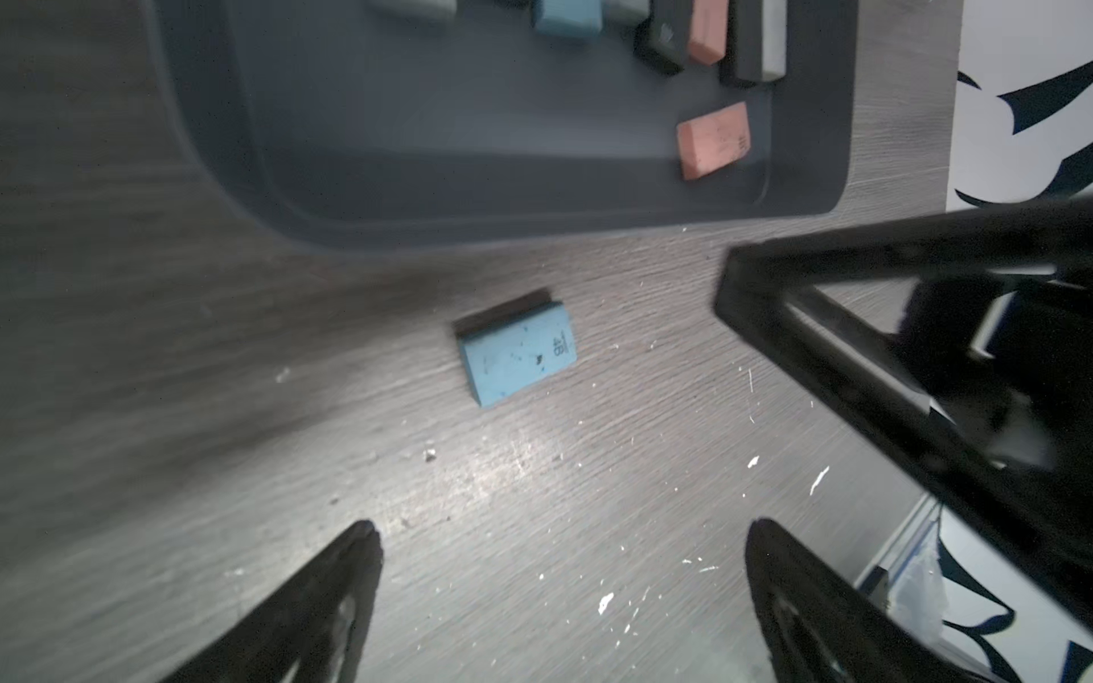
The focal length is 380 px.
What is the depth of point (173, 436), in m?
0.10
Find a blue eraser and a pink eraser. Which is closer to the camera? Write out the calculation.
Blue eraser: pixel (518, 352), depth ≈ 14.4 cm
Pink eraser: pixel (715, 136), depth ≈ 18.6 cm
Comparison: 14.4 < 18.6
Closer to the camera: blue eraser
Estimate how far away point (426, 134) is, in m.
0.12
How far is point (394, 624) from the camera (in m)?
0.14
